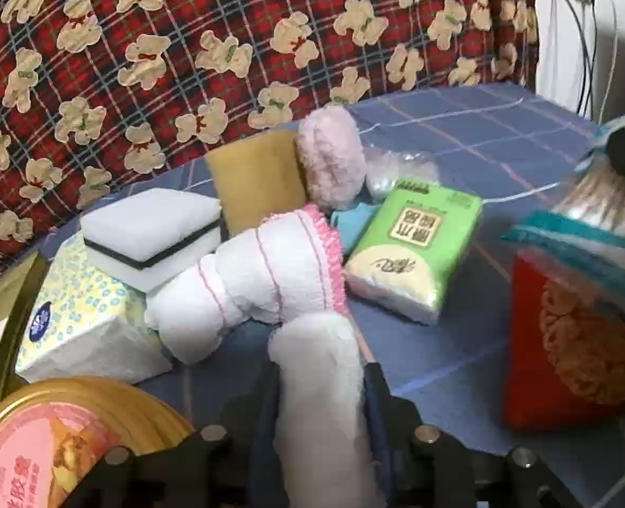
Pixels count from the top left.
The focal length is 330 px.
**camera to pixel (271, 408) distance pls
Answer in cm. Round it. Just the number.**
9

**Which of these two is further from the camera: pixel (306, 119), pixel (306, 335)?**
pixel (306, 119)

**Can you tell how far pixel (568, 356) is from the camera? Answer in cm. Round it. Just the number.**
9

